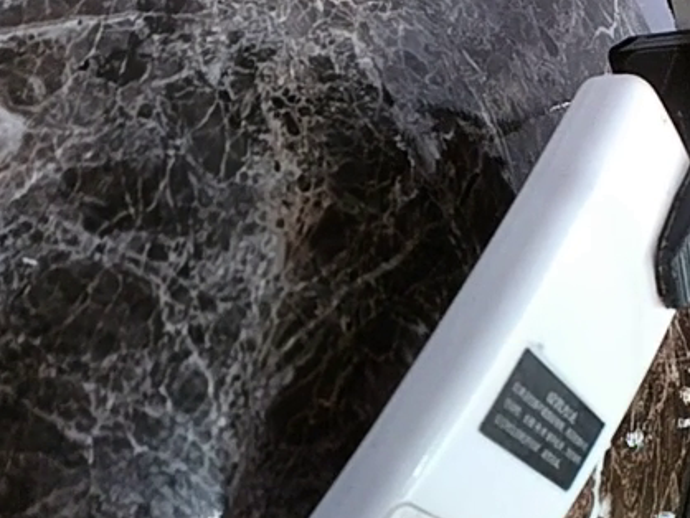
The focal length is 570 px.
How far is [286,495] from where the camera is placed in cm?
10.2

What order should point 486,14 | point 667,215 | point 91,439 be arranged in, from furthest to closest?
1. point 486,14
2. point 667,215
3. point 91,439

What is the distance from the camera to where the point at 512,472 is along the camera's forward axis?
0.314ft

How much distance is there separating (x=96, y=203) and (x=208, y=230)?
22mm

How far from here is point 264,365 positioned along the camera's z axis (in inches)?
4.17

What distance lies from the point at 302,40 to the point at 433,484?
0.342 ft

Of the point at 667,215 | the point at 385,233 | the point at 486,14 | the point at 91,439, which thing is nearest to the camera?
the point at 91,439

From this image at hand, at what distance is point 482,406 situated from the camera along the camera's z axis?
0.09 m

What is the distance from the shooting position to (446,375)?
90mm

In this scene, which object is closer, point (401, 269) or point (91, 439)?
point (91, 439)

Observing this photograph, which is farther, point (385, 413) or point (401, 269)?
point (401, 269)

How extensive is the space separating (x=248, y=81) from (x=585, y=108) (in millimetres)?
71

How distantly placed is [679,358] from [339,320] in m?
0.26

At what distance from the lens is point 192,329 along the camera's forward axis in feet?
0.32

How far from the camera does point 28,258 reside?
8.0cm

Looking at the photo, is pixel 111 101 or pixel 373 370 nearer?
pixel 111 101

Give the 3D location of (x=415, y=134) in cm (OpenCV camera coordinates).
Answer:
(1.9, -3.4, 15.3)

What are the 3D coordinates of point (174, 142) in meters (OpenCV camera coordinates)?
(-0.032, -0.022, 0.103)

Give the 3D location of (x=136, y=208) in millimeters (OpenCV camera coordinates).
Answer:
(-37, -9, 95)

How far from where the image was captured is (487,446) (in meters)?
0.09

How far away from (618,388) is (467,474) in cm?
4.4

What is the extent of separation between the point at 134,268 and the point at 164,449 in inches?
1.24

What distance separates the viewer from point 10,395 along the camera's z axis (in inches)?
2.91
